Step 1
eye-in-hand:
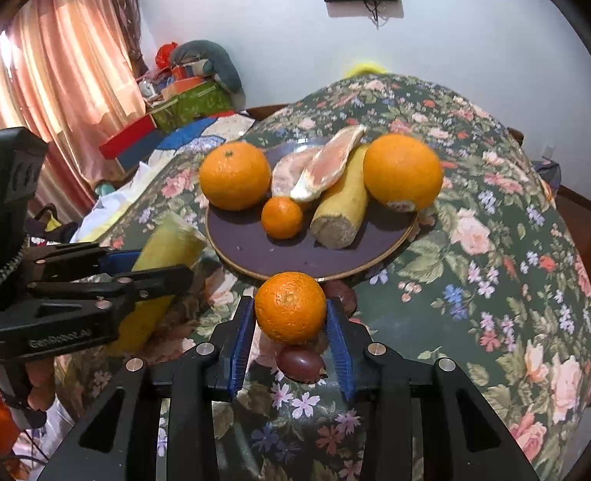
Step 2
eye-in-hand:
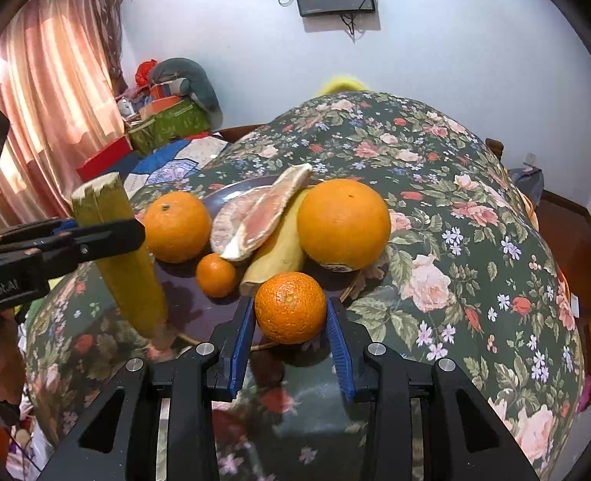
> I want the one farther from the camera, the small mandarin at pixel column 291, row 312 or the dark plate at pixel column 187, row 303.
dark plate
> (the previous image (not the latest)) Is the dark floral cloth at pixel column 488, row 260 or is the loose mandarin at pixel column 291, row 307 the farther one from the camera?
dark floral cloth
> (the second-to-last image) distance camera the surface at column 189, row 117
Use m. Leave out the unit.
1.272
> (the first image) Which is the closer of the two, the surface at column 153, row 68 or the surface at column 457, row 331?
surface at column 457, row 331
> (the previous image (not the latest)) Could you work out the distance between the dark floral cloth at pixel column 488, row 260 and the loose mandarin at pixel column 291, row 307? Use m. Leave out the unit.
0.157
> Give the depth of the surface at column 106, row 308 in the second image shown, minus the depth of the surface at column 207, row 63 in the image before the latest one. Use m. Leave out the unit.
-0.993
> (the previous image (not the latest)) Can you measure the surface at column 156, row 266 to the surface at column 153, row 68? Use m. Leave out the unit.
2.127
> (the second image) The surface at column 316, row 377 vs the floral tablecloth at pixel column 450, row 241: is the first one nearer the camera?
Yes
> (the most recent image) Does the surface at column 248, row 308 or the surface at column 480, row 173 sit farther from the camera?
surface at column 480, row 173
